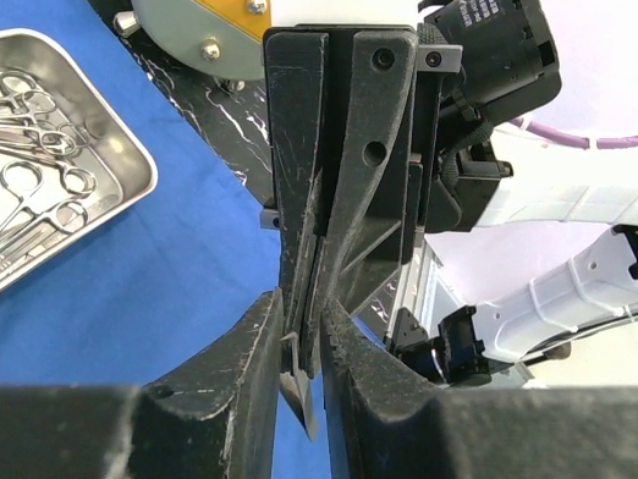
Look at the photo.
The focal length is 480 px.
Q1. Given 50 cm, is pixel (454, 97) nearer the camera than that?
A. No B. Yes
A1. B

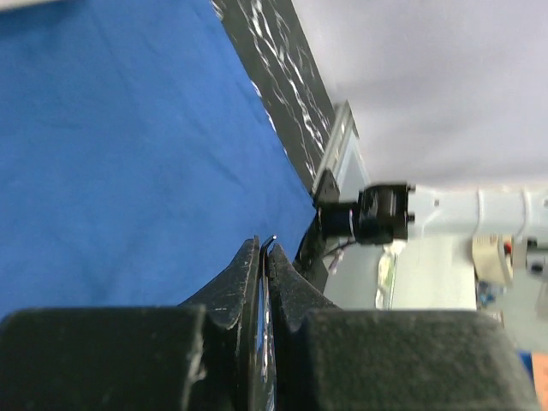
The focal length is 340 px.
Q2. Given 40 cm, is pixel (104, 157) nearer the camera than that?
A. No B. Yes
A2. B

